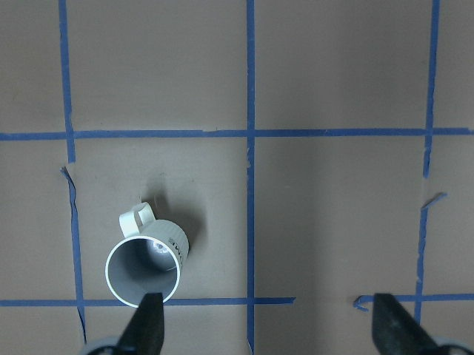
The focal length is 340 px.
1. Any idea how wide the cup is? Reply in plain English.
Side to side, the width of the cup is about 3.1 in.
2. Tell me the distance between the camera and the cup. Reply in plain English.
The cup has a depth from the camera of 17.7 in.
